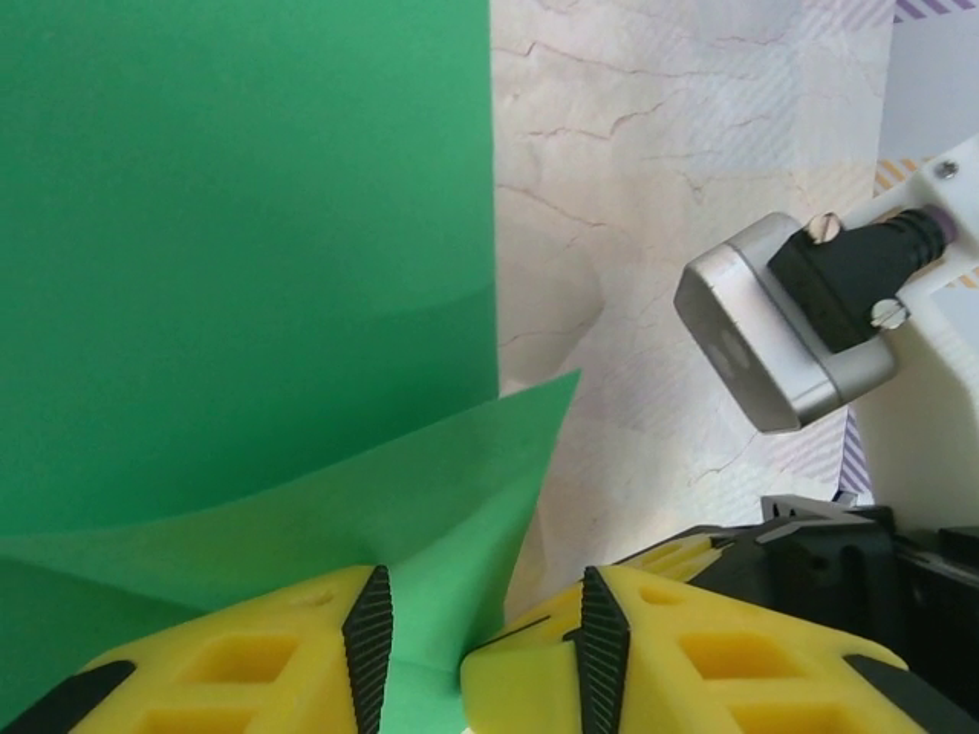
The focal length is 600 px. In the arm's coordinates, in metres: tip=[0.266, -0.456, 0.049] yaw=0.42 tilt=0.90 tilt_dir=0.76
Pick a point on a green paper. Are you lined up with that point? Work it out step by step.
Green paper: pixel (436, 503)
Where the gripper would land if lowered vertically: (372, 544)
Gap right in the picture ≈ 0.016 m
Gap up in the picture ≈ 0.003 m
Picture right, in the arm's axes = (cos(yaw), sin(yaw)) = (cos(0.42), sin(0.42)) = (0.913, 0.408)
Picture up, in the arm's axes = (-sin(yaw), cos(yaw)) = (-0.408, 0.913)
Move = gap right * picture right + gap up * picture up = 0.016 * (0.913, 0.408) + 0.003 * (-0.408, 0.913) = (0.013, 0.009) m
Goal = tip + move = (0.266, -0.456) + (0.013, 0.009) = (0.279, -0.447) m
Distance to move = sqrt(0.013^2 + 0.009^2) = 0.016 m
Lined up (within 0.02 m)? 0.016 < 0.02, so yes
